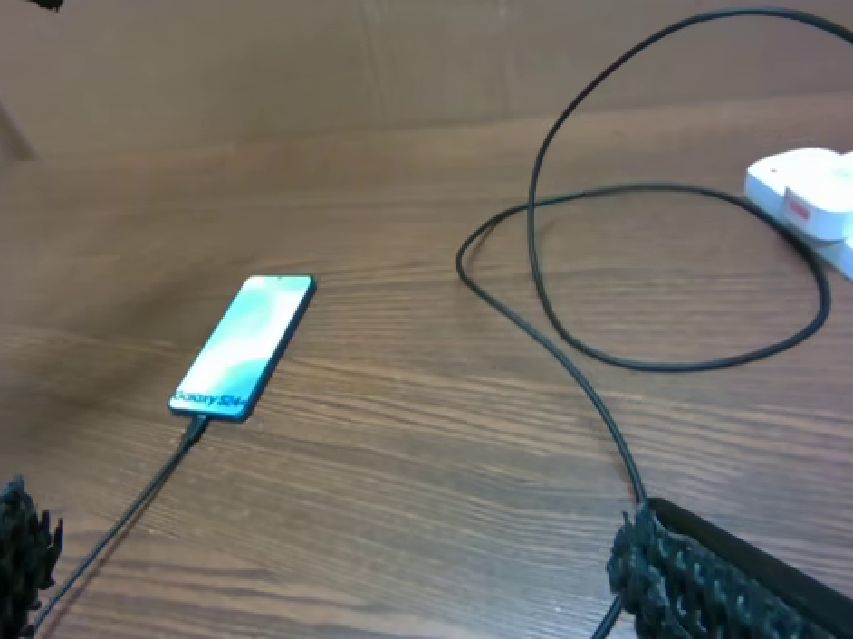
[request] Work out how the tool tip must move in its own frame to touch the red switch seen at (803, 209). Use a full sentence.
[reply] It's 29.8 centimeters to the right, 2.7 centimeters down and 30.7 centimeters forward.
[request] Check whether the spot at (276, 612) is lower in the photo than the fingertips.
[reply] Yes.
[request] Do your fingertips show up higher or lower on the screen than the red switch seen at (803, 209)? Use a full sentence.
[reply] In the picture, the fingertips appear lower than the red switch seen at (803, 209).
